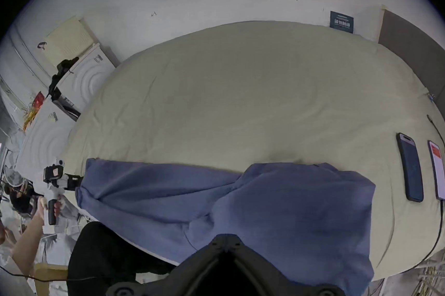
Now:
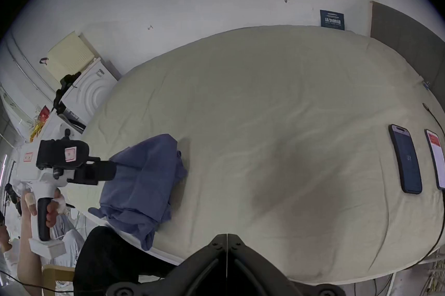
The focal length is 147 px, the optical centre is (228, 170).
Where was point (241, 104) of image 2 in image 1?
[249, 98]
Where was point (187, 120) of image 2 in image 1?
[189, 112]
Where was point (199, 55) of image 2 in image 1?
[203, 45]
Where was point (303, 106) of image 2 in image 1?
[312, 106]
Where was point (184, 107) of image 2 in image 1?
[187, 97]
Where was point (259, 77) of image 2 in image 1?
[268, 72]
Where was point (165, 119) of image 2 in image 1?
[166, 109]
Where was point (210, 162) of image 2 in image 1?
[215, 158]
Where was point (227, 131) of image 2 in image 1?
[233, 126]
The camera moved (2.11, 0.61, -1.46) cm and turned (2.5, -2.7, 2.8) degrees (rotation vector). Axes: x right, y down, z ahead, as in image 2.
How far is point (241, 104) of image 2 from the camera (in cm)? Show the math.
In image 1: (249, 98)
Lens distortion: too large to triangulate
Depth ≈ 30.5 cm
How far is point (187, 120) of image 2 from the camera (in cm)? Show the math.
In image 1: (189, 112)
Lens distortion: too large to triangulate
Depth ≈ 33.4 cm
